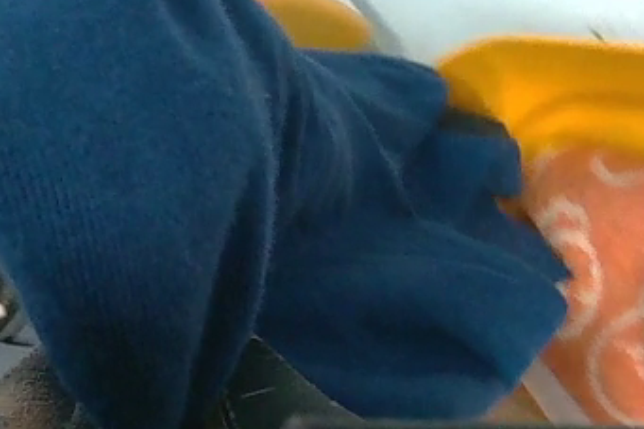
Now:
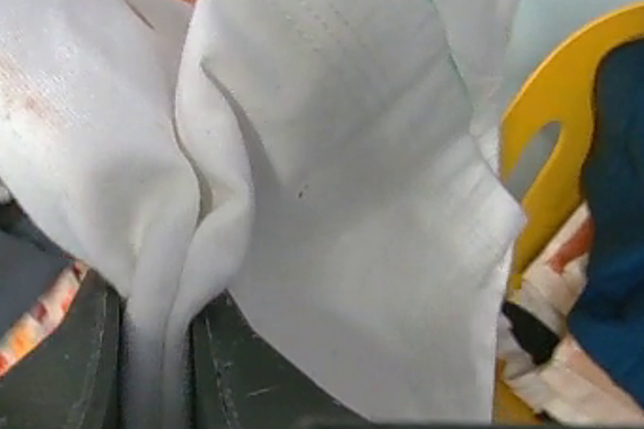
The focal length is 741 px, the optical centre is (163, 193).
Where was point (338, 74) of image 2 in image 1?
hidden
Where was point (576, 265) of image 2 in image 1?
hidden
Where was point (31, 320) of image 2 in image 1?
hidden
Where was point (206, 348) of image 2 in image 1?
on the gripper
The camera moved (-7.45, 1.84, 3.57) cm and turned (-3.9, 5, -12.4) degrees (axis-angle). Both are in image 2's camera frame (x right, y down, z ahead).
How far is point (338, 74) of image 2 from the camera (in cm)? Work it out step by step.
In image 1: hidden, so can't triangulate
Depth by eye: about 15.5 cm
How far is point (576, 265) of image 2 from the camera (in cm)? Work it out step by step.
In image 1: hidden, so can't triangulate
Depth by eye: about 35.3 cm
